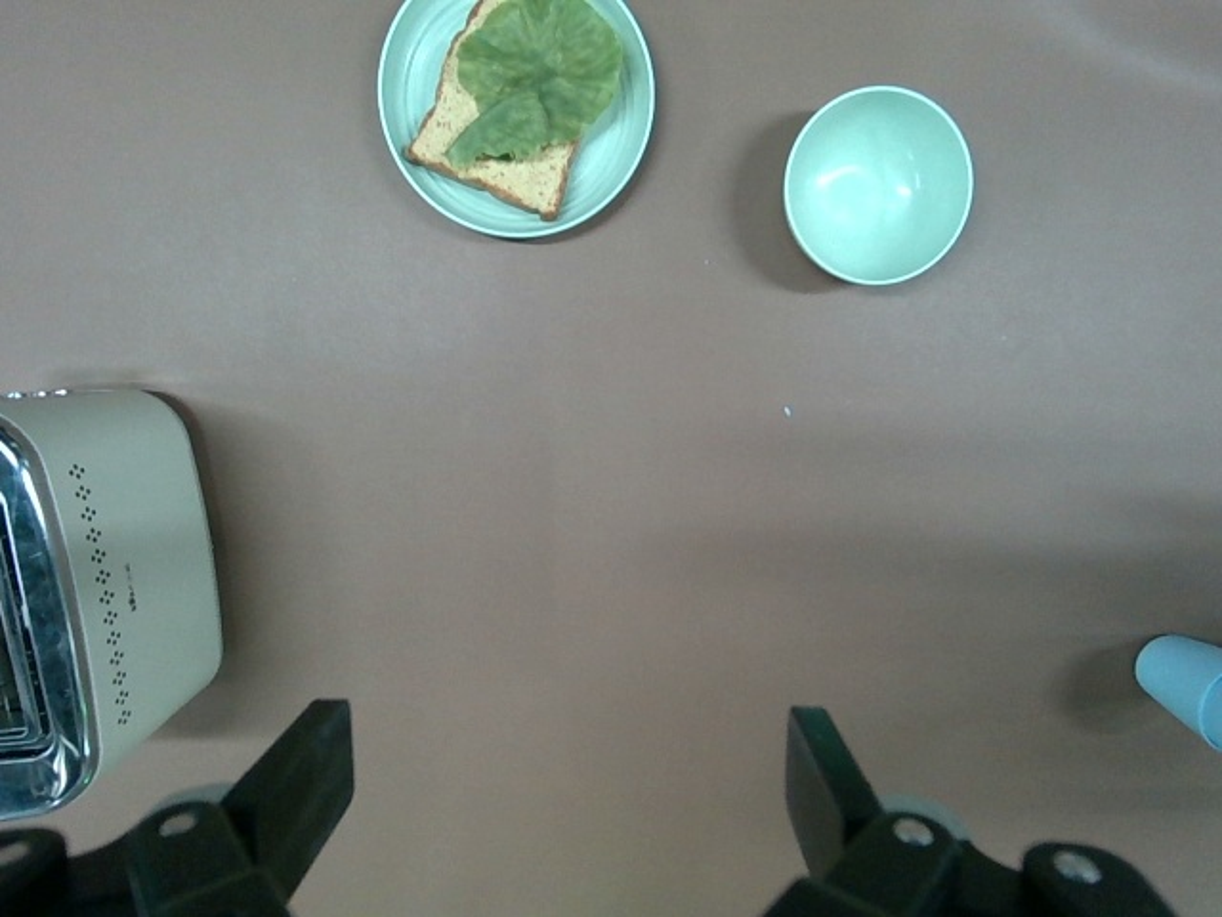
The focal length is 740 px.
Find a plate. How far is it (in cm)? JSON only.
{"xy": [413, 75], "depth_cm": 53.3}
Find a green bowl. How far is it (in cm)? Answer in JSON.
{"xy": [877, 186], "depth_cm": 55.7}
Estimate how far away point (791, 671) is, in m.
0.628
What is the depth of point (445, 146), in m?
0.526
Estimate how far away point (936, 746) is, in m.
0.644
